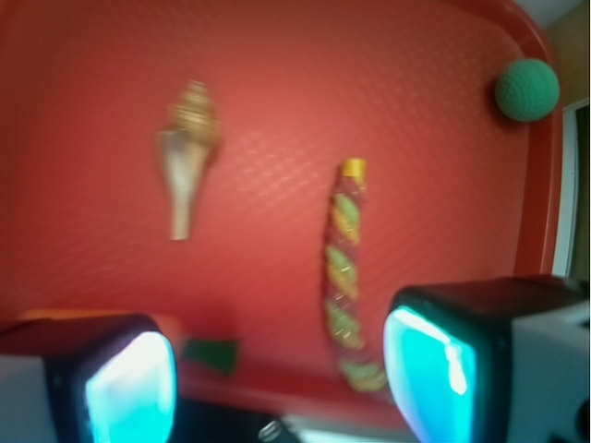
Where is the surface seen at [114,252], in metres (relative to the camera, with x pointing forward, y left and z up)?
(0.176, 0.098, -0.016)

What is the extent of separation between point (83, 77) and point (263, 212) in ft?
0.46

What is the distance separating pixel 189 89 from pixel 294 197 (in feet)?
0.30

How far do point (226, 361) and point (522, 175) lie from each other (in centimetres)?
23.1

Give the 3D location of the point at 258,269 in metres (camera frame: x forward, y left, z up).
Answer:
(0.183, 0.014, -0.026)

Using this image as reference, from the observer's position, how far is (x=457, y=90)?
0.20 metres

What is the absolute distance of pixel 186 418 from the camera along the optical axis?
0.527 feet

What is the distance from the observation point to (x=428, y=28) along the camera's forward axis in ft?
0.67

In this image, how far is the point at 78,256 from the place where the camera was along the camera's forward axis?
17.4cm

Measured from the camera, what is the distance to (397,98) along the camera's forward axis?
19.8 cm

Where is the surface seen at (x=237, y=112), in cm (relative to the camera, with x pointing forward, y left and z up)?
(18.7, 2.7, 7.0)

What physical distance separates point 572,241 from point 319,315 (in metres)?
0.20

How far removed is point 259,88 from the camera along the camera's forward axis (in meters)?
0.19

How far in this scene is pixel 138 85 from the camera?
0.18m

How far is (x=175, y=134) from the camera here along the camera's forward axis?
0.17 metres

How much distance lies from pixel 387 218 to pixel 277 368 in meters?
0.11

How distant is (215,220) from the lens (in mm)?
183

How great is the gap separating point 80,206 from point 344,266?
0.526 feet
